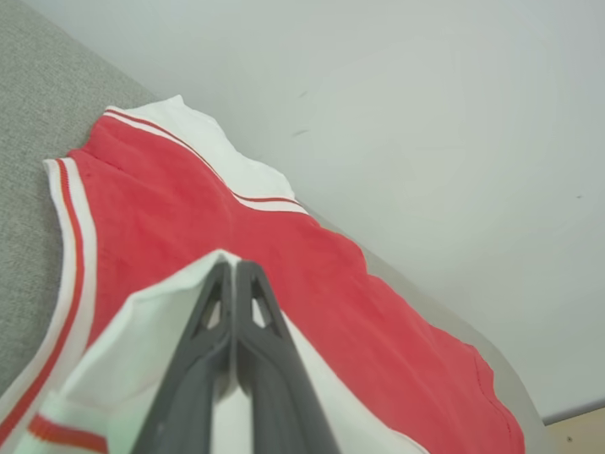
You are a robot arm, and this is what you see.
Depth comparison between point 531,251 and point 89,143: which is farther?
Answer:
point 531,251
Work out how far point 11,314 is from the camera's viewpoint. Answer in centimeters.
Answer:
about 11.4 cm
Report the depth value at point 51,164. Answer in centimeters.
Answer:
about 16.2 cm
